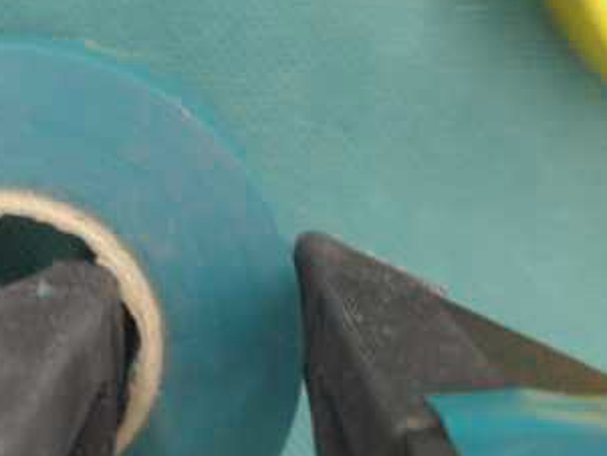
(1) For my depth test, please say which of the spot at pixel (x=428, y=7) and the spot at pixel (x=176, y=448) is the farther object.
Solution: The spot at pixel (x=428, y=7), it's more distant.
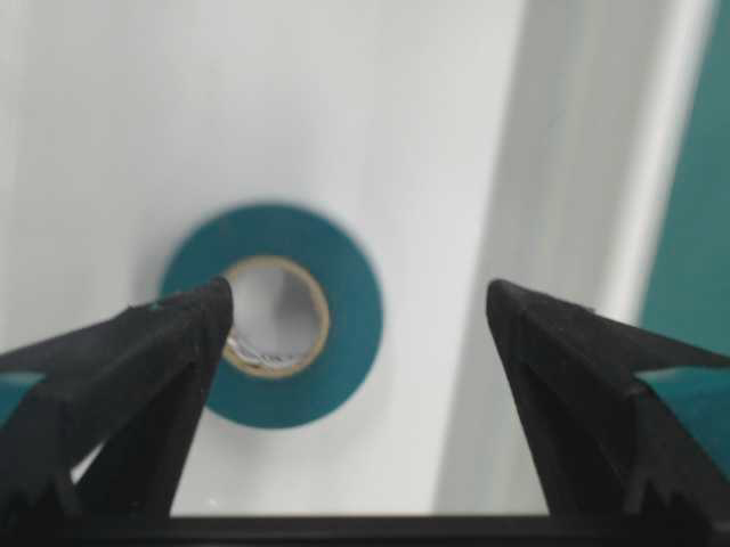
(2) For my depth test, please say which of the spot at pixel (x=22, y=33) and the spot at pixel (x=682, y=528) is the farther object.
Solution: The spot at pixel (x=22, y=33), it's more distant.
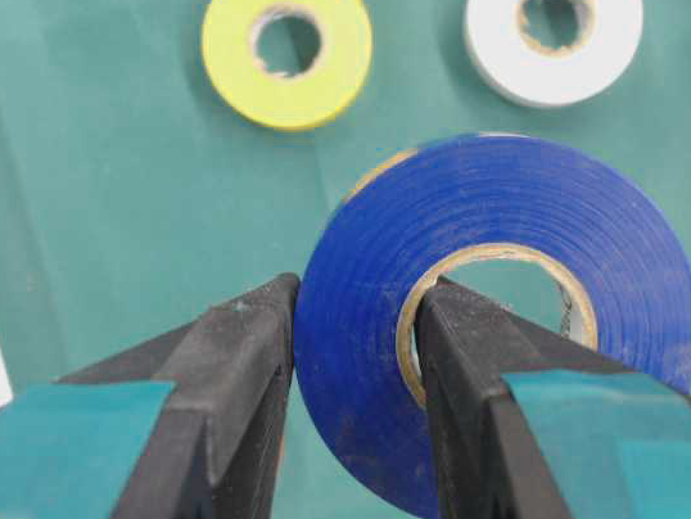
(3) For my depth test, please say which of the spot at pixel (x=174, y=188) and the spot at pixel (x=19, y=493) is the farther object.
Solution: The spot at pixel (x=174, y=188), it's more distant.
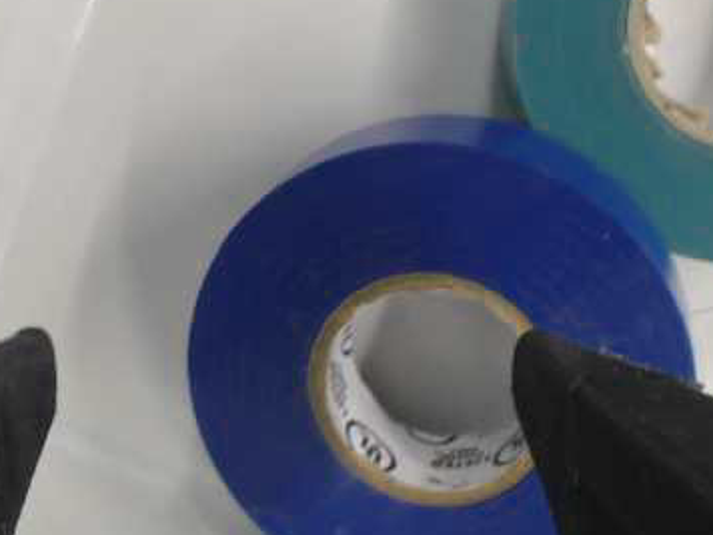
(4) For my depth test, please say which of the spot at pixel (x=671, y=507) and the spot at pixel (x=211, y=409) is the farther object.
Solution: The spot at pixel (x=211, y=409), it's more distant.
